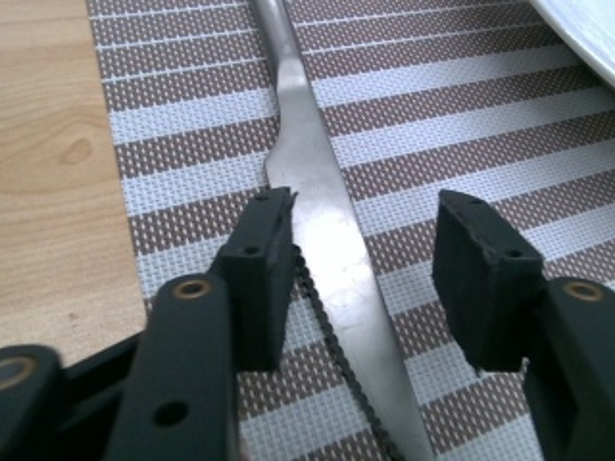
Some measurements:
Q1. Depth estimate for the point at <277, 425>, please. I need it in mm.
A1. 95 mm from the camera.

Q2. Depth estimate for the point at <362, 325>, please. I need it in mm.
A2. 104 mm from the camera.

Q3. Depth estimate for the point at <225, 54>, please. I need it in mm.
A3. 136 mm from the camera.

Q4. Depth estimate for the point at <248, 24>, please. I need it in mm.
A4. 143 mm from the camera.

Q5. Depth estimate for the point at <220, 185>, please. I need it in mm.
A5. 118 mm from the camera.

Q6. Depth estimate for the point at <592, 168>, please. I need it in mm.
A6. 134 mm from the camera.

